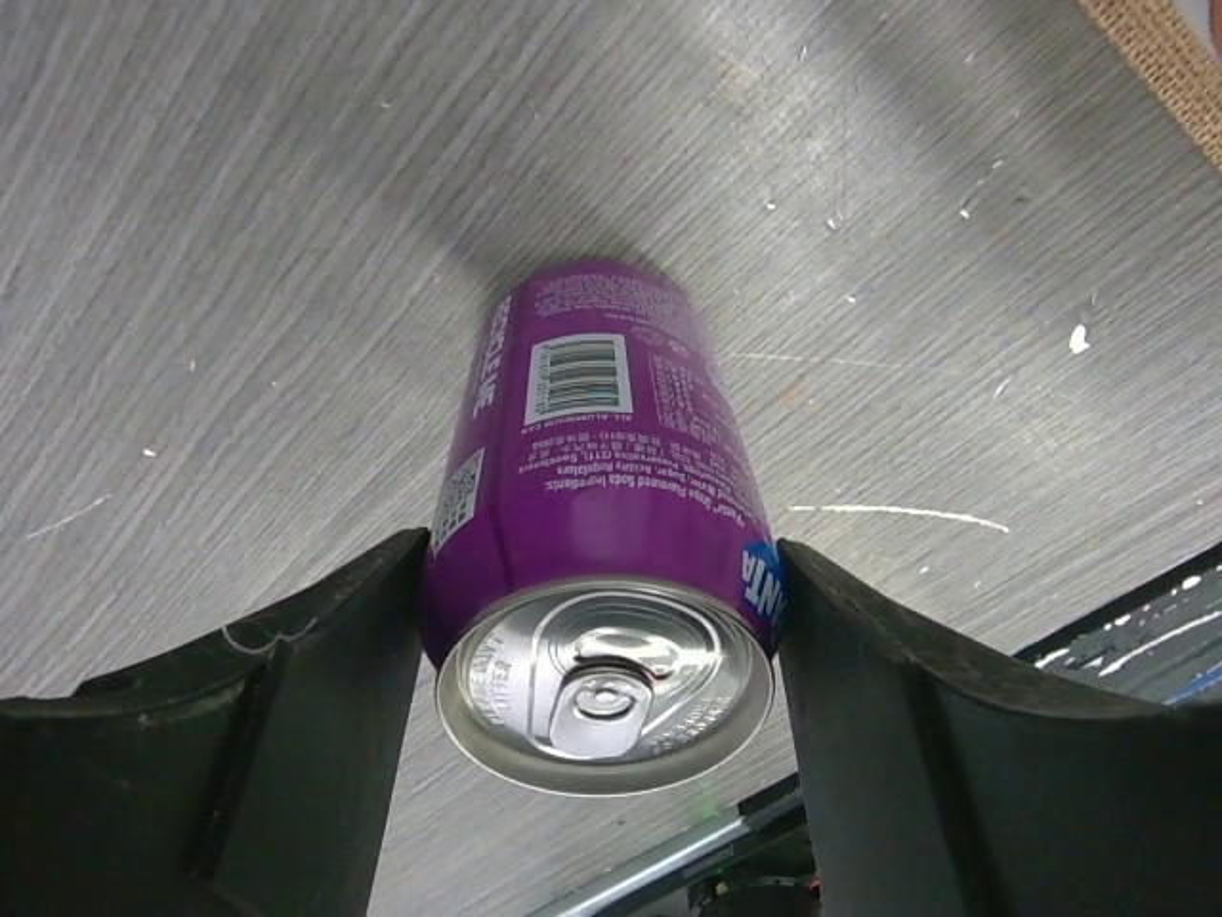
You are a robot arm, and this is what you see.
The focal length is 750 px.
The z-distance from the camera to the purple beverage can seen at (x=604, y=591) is 108 mm.
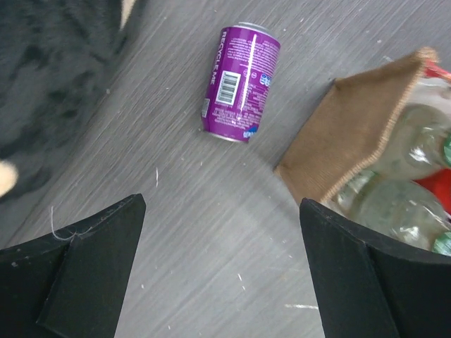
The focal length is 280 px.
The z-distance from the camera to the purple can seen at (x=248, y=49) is 260 mm.
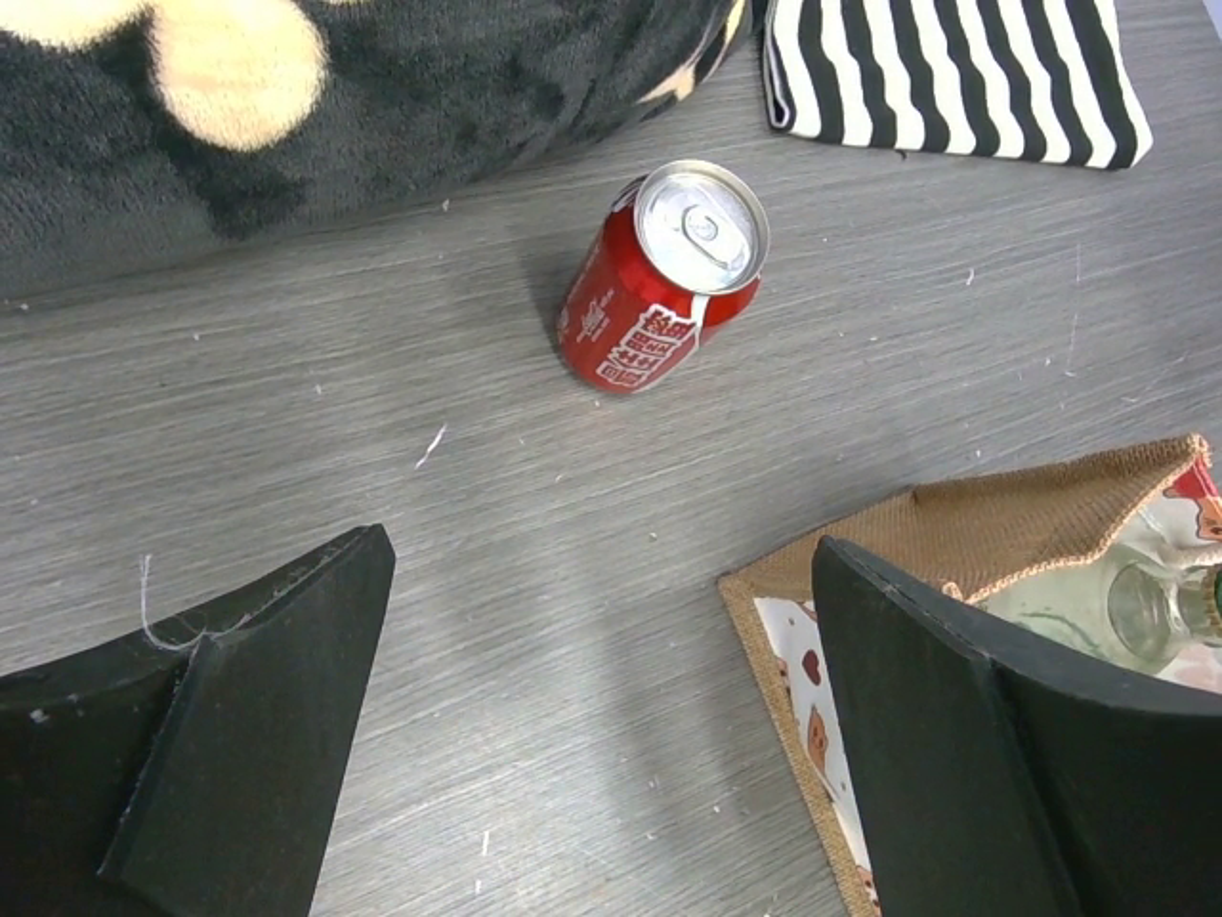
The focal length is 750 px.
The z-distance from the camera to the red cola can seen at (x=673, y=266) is 269 mm.
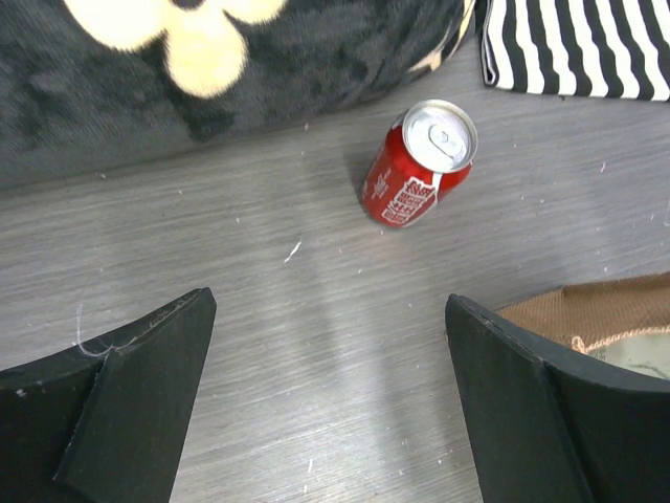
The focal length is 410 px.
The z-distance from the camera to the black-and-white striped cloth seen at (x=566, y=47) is 452 mm.
